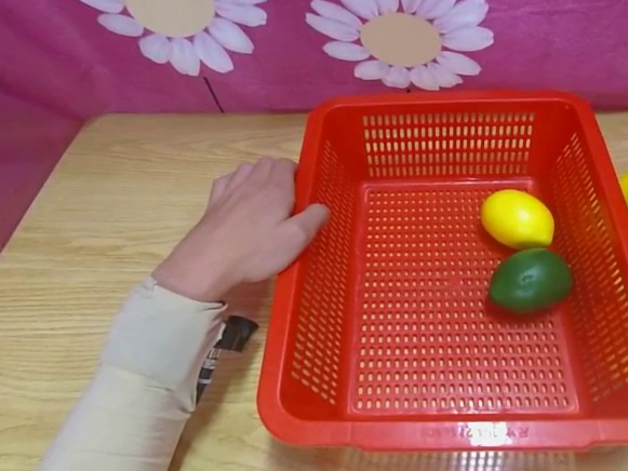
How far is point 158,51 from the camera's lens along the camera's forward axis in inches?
23.14

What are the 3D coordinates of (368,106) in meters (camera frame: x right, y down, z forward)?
(0.052, -0.140, 0.519)

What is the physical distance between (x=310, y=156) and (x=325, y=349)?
18.3cm

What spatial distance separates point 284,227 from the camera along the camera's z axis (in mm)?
400

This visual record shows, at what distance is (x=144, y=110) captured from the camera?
699 mm

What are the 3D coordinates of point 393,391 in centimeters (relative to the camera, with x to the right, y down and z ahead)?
(6.5, 14.0, 44.3)

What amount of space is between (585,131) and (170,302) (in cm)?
36.7

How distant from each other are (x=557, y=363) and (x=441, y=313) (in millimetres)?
107

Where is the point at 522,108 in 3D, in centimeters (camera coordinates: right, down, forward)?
(20.0, -13.6, 49.2)

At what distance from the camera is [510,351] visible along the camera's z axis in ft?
1.462

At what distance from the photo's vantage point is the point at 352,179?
552 mm

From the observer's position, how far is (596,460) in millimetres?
382

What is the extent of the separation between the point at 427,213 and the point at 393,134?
0.103 metres

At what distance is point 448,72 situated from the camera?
55.5 cm

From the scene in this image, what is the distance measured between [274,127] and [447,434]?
1.541 feet

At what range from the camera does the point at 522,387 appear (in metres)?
0.427

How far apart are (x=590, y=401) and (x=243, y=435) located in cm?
26.9

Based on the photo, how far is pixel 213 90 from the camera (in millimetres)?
648

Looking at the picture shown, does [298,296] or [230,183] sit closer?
[298,296]
